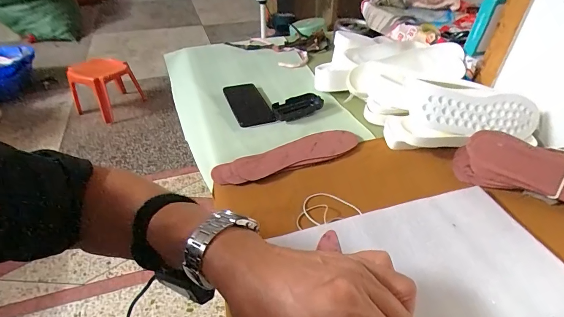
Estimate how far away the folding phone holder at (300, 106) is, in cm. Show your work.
Edge pixels: (274, 115), (322, 99)
True span ~ 10.9 cm
Span in the image = sqrt((322 - 274)**2 + (115 - 99)**2) = 51 px
Focal length ~ 340 px
Distance from the camera = focal length * true span / span in the image = 340 * 10.9 / 51 = 72.7 cm
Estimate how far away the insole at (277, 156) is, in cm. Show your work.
Edge pixels: (211, 177), (357, 136)
True span ~ 27.1 cm
Span in the image = sqrt((357 - 211)**2 + (177 - 136)**2) = 152 px
Distance from the camera = focal length * true span / span in the image = 340 * 27.1 / 152 = 60.6 cm
